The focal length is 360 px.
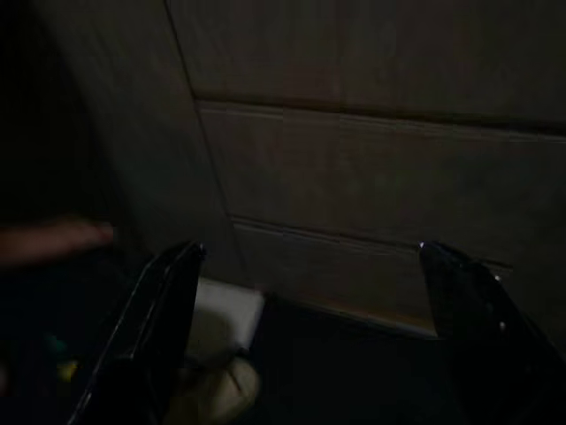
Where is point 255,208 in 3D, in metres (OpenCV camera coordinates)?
(-0.053, -0.002, 0.630)

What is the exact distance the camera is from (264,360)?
82.3cm

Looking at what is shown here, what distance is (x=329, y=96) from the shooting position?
16.85 inches

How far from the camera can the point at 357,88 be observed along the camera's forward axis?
0.411m

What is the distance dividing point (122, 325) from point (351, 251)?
605mm

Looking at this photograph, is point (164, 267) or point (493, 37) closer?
point (164, 267)

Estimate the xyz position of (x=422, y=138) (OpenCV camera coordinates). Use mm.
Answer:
(166, -86, 438)

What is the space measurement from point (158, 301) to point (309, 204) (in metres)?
0.512

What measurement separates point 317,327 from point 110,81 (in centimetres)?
66.2

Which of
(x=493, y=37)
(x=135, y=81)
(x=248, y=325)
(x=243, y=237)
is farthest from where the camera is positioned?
(x=248, y=325)

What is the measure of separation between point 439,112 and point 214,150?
0.316 meters

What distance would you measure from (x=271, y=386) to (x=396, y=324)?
314 mm

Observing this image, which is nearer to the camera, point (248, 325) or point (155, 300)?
point (155, 300)

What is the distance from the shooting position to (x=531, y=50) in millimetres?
337

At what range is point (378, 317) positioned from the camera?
2.753ft

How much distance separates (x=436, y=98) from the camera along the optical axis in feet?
1.298

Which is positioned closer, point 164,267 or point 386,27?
point 164,267

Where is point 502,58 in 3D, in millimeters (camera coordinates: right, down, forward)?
(210, -145, 348)

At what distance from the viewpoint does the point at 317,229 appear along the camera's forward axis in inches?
24.71

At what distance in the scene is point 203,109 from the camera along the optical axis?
0.493 m

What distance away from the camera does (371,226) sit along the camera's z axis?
58.4cm

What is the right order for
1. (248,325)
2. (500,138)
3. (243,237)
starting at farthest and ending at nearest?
(248,325) > (243,237) > (500,138)

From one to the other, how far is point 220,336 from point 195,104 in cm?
59.1
